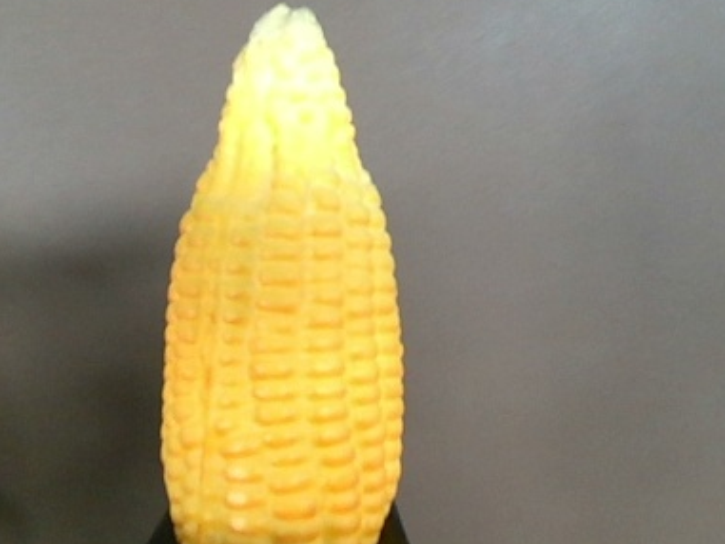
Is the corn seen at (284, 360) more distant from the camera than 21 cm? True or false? false
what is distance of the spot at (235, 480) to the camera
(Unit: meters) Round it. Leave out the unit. 0.12
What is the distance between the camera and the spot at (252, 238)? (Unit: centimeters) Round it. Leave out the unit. 12
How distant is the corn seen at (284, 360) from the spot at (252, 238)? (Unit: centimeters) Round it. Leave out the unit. 2
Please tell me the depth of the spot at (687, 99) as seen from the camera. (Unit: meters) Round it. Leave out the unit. 0.31
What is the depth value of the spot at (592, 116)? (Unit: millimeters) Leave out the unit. 316
